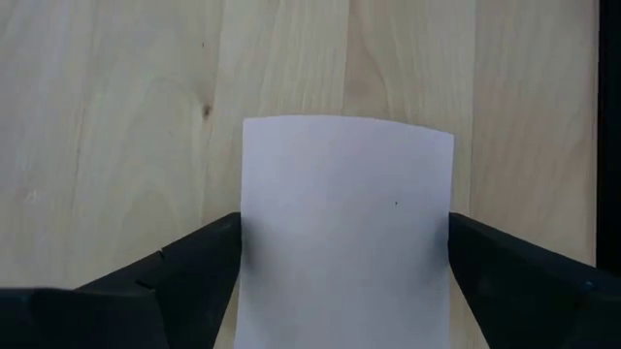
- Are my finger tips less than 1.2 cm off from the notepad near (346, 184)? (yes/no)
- no
